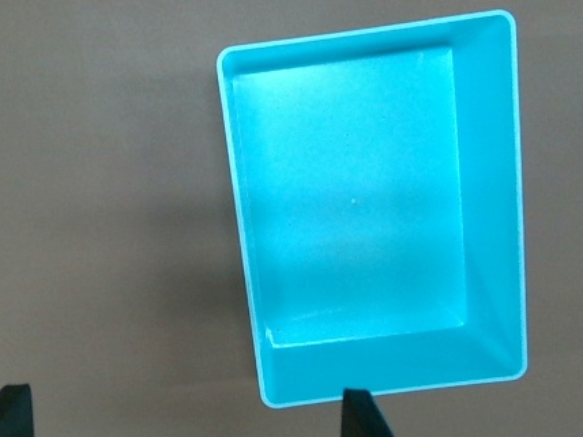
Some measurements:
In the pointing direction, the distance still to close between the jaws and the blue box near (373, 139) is 0.376m.
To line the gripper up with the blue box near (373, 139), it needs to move 0.162m right.
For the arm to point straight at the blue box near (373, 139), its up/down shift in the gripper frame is 0.088m up.
